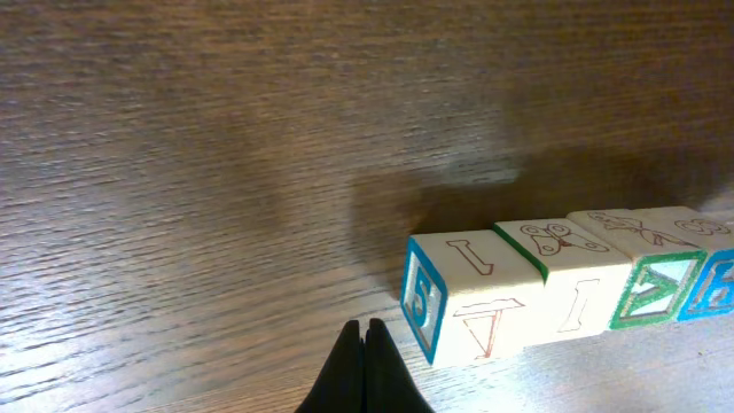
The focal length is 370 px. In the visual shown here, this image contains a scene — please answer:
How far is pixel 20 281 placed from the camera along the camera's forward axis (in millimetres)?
99

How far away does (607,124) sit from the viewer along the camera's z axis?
12.4 centimetres

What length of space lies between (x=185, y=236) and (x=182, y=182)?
0.016 meters

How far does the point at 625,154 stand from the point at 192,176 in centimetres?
14.3

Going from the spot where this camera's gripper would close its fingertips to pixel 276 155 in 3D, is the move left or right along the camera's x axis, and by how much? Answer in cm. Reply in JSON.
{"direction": "left", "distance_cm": 2.4}

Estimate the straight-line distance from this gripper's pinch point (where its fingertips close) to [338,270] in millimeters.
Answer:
31

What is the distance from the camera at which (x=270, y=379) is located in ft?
0.442

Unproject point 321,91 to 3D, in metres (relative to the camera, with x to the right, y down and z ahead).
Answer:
(-0.012, -0.030, 0.097)

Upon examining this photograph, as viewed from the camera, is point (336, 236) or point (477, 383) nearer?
point (336, 236)

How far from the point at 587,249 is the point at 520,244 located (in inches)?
0.84

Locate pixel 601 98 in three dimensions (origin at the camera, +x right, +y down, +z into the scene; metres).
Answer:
(0.076, -0.035, 0.119)

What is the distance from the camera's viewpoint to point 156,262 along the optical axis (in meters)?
0.106

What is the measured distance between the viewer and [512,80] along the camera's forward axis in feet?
0.358

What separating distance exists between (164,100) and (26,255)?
0.056 meters

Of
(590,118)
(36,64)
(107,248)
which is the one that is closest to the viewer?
(36,64)

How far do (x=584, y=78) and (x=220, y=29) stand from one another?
0.105m

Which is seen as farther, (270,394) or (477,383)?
(477,383)

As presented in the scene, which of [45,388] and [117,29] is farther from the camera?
[45,388]

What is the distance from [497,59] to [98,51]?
0.100m

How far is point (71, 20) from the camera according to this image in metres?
0.078

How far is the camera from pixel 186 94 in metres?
0.090

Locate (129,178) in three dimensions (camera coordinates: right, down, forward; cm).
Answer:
(-6.1, -0.7, 9.4)

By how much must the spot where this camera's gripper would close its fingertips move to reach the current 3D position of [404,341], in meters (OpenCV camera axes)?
(0.015, 0.018, 0.048)

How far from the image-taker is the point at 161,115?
0.090 meters

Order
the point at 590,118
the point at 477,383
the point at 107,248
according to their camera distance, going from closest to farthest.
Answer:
1. the point at 107,248
2. the point at 590,118
3. the point at 477,383

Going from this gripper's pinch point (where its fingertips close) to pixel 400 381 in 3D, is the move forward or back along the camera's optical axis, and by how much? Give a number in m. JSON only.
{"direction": "back", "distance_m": 0.032}

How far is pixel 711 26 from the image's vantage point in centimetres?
11.8
